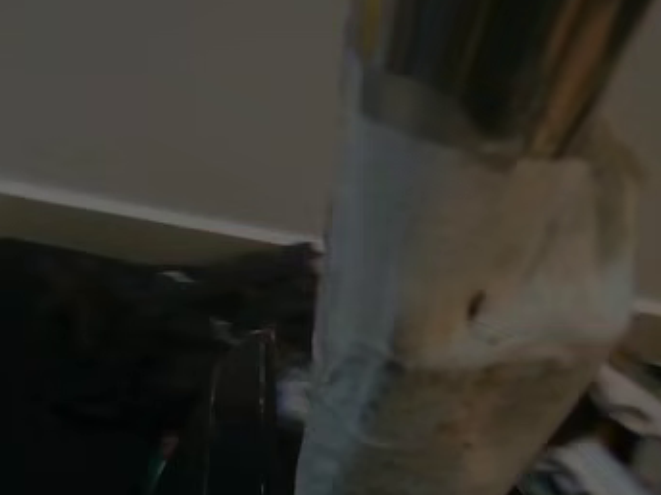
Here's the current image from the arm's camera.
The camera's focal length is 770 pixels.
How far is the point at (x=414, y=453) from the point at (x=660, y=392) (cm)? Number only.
99.5
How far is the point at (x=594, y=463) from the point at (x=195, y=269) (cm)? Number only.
50.7
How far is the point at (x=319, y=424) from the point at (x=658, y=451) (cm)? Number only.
94.8
